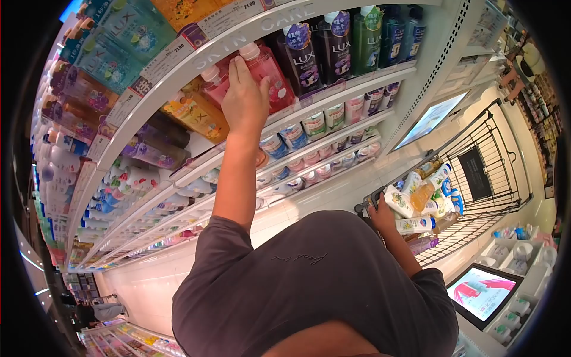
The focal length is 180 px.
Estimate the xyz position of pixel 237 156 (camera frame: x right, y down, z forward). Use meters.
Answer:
(-0.095, -0.036, 0.312)

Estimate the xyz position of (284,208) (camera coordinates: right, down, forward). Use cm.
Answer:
(-5.4, 26.1, 148.8)

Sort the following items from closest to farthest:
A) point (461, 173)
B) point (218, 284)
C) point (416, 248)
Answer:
point (218, 284)
point (416, 248)
point (461, 173)

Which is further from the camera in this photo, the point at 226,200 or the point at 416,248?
the point at 416,248

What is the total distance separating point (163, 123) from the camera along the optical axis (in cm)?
42.6

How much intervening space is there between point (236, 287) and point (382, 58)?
2.043ft

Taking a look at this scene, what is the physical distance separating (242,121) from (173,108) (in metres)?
0.167

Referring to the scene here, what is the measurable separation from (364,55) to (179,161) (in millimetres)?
623

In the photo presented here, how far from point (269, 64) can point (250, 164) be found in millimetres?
206

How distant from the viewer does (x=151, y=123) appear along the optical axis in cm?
38.5

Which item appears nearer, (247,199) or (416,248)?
(247,199)

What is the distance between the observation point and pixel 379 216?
533 millimetres

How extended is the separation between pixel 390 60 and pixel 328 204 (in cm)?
114.5

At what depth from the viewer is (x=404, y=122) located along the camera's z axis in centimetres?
69.5

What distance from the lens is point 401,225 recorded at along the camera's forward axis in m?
0.657

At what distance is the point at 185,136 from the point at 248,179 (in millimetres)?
367

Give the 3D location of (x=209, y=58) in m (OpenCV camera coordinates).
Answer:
(-0.119, -0.175, 0.207)

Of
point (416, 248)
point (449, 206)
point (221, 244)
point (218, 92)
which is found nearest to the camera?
point (221, 244)

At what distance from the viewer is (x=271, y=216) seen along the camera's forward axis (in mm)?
1514

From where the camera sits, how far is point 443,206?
0.745 m

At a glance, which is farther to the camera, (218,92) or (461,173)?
(461,173)

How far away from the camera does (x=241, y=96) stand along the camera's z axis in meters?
0.272

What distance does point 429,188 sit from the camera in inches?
28.27
